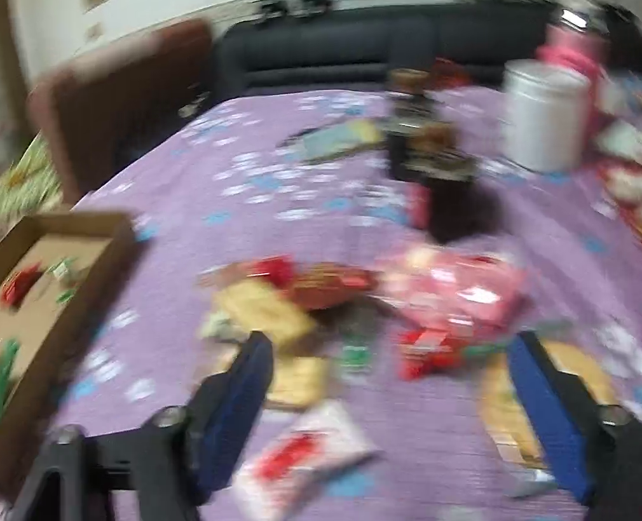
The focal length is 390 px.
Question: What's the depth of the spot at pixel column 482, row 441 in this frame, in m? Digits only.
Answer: 0.180

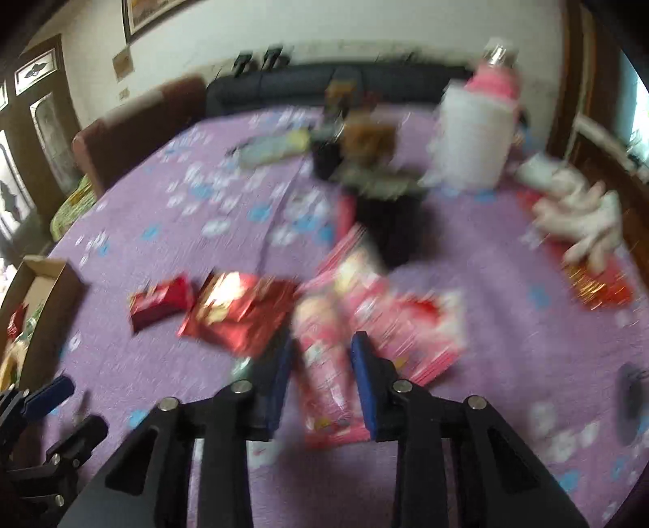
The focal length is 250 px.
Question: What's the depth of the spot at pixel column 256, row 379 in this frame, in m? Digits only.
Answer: 0.083

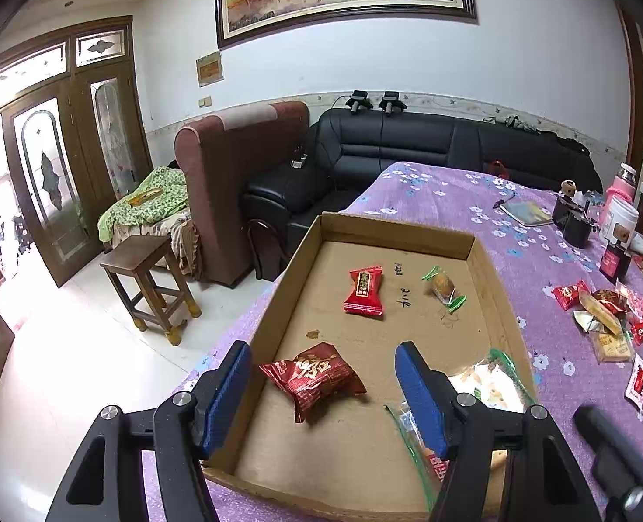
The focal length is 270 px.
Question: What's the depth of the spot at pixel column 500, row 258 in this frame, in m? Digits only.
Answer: 0.312

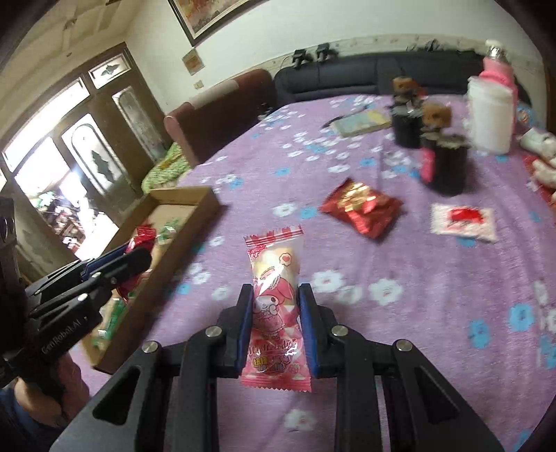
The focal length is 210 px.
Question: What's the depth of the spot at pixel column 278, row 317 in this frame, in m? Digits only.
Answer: 0.104

